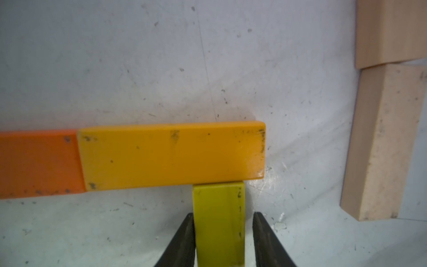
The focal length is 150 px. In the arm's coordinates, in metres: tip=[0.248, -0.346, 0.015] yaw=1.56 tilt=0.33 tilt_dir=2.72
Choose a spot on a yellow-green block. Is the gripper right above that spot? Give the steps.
Yellow-green block: pixel (218, 219)
Where the gripper would land: (220, 218)
Offset right in the image ≈ -0.003 m
Offset up in the image ≈ 0.009 m
Image right, in the arm's axes = (cos(yaw), sin(yaw)) = (cos(1.56), sin(1.56)) = (0.011, 1.000)
Image up, in the arm's axes = (-sin(yaw), cos(yaw)) = (-1.000, 0.011)
Move = offset right × image right + offset up × image up = -0.003 × (0.011, 1.000) + 0.009 × (-1.000, 0.011) = (-0.009, -0.003) m
Goal = tip + move = (0.248, -0.346) + (-0.009, -0.003) = (0.239, -0.349) m
Length of the move = √((-0.009)² + (-0.003)²) = 0.009 m
Lined up (within 0.02 m)? 0.009 < 0.02, so yes
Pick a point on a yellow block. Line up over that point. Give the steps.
Yellow block: pixel (171, 154)
Where the gripper would land: (220, 218)
Offset right in the image ≈ -0.026 m
Offset up in the image ≈ 0.044 m
Image right, in the arm's axes = (cos(yaw), sin(yaw)) = (cos(1.56), sin(1.56)) = (0.011, 1.000)
Image up, in the arm's axes = (-sin(yaw), cos(yaw)) = (-1.000, 0.011)
Move = offset right × image right + offset up × image up = -0.026 × (0.011, 1.000) + 0.044 × (-1.000, 0.011) = (-0.044, -0.026) m
Goal = tip + move = (0.248, -0.346) + (-0.044, -0.026) = (0.204, -0.372) m
Length of the move = √((-0.044)² + (-0.026)²) = 0.051 m
Lined up before moving (within 0.02 m)? 0.051 ≥ 0.02, so no
